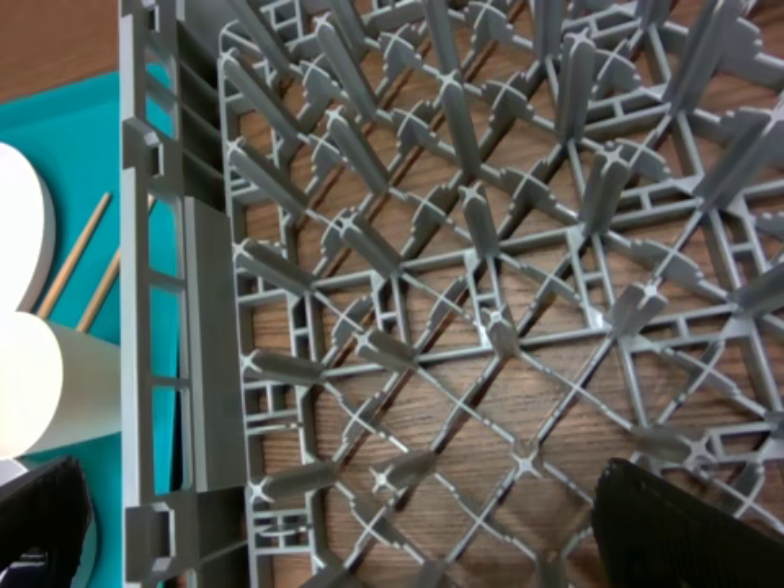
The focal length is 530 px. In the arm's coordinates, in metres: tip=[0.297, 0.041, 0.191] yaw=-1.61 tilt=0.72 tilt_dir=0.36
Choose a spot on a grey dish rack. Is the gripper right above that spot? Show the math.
Grey dish rack: at (209, 531)
Where the gripper would land: (460, 439)
Error right in the picture ≈ -0.119 m
Error up in the picture ≈ -0.046 m
Picture right, in the arm's axes = (cos(yaw), sin(yaw)) = (cos(-1.61), sin(-1.61)) = (-0.039, -0.999)
Picture up, in the arm's axes = (-sin(yaw), cos(yaw)) = (0.999, -0.039)
Move = error right × picture right + error up × picture up = -0.119 × (-0.039, -0.999) + (-0.046) × (0.999, -0.039) = (-0.041, 0.121) m
Target = tip + move = (0.297, 0.041) + (-0.041, 0.121) = (0.256, 0.162) m
Length of the move = √((-0.041)² + 0.121²) = 0.128 m
Lined up (within 0.02 m)? 0.128 ≥ 0.02, so no
